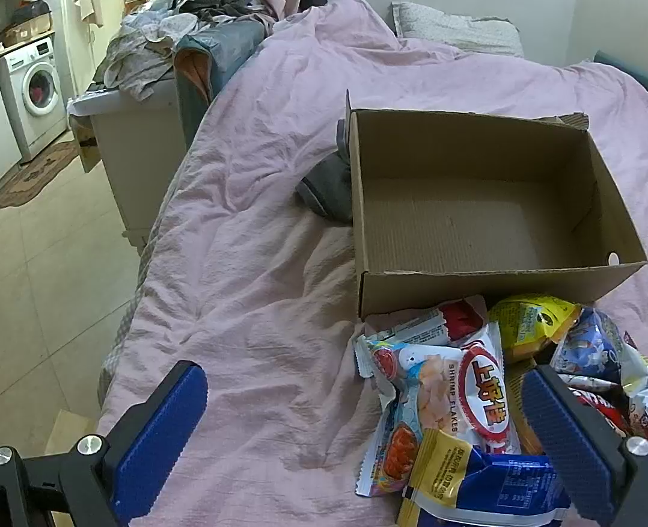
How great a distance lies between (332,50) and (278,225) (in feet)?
2.350

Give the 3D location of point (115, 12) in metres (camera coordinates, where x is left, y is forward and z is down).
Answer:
(1.883, 2.277, -2.131)

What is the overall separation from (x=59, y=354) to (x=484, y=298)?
115.0 centimetres

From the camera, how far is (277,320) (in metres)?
0.326

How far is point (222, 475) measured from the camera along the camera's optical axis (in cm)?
22.5

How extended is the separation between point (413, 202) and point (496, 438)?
11.17 inches

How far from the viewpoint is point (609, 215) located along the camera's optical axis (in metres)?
0.311

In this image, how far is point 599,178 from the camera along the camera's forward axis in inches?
12.66

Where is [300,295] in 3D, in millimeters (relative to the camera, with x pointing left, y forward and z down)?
(23, 363, 31)

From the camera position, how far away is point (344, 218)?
1.430 ft

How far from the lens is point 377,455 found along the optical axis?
23.0 centimetres

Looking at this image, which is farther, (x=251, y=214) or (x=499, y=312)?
(x=251, y=214)

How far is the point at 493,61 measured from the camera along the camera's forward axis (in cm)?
96.3

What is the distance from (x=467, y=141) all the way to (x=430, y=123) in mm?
52

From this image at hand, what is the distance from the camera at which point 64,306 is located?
3.368 ft

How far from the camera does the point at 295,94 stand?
0.639 meters

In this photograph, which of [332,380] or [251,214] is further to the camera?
[251,214]

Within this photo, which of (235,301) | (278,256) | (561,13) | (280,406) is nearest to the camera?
(280,406)

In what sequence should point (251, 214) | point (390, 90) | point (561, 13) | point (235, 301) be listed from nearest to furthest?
point (235, 301) < point (251, 214) < point (390, 90) < point (561, 13)

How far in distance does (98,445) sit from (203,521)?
0.604ft

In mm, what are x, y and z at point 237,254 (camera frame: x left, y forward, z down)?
(94, 398, -9)

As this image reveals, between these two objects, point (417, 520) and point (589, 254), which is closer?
point (417, 520)

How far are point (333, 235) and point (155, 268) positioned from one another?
208 millimetres
